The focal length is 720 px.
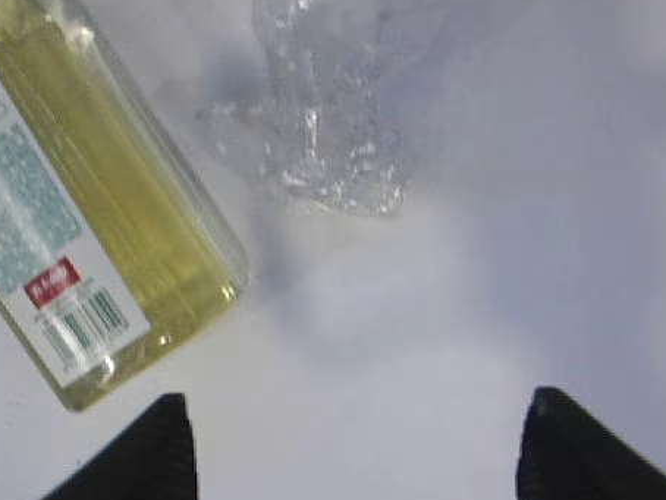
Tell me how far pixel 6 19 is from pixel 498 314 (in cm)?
19.3

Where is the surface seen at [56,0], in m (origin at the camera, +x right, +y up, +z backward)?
(-0.105, 0.095, -0.282)

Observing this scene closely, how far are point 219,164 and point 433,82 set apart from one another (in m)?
0.09

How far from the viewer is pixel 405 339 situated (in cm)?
27.2

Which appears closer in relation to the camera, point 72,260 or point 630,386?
point 72,260

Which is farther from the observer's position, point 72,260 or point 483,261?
point 483,261

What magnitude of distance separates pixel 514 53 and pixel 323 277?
10.7 cm

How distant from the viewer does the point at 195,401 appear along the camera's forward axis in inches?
11.40

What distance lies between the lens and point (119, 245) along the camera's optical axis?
0.23 metres

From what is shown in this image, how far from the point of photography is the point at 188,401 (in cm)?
29.0

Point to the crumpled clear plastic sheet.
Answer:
[310,135]

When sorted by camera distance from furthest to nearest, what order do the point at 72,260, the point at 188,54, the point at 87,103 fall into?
the point at 188,54, the point at 87,103, the point at 72,260

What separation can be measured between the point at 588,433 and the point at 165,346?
0.16 meters

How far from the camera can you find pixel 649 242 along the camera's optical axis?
252 millimetres

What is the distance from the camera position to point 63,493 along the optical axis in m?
0.09

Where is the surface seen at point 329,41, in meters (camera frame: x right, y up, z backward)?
(-0.001, 0.076, -0.265)

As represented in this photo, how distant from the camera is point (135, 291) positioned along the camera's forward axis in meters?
0.23

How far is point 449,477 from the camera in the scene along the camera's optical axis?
10.81 inches
